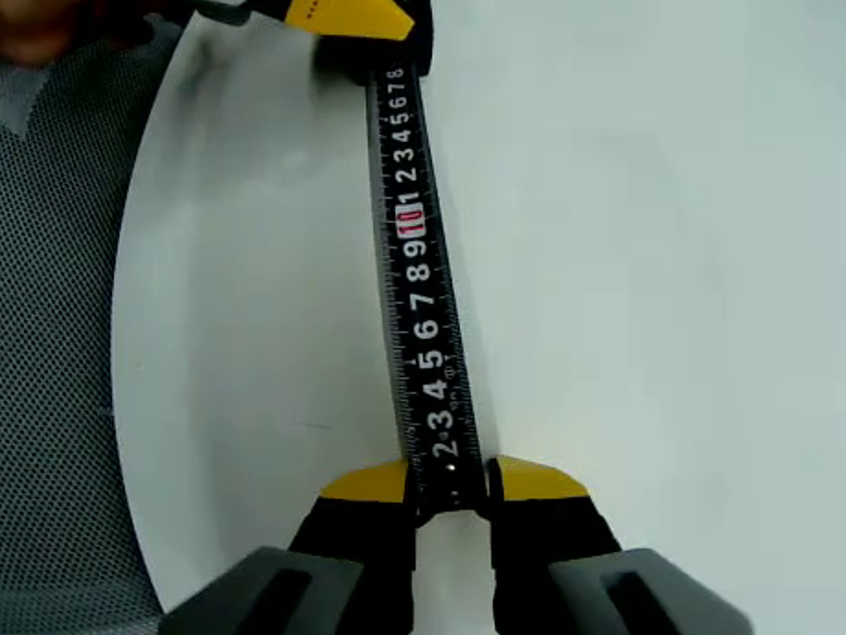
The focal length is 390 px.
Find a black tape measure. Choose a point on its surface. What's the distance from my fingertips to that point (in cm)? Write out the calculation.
Where the fingertips would meet: at (469, 454), depth ≈ 12.5 cm
Black tape measure: at (429, 378), depth ≈ 11.7 cm
Ahead = object depth - fingertip depth = 11.7 - 12.5 = -0.8 cm
Right of the fingertips ≈ -1.3 cm
Down from the fingertips ≈ -3.0 cm
Total distance = √(ahead² + right² + down²) = √((-0.8)² + (-1.3)² + (-3.0)²) = 3.4 cm
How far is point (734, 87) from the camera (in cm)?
17.7
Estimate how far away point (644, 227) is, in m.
0.15
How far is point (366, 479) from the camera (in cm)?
9.0
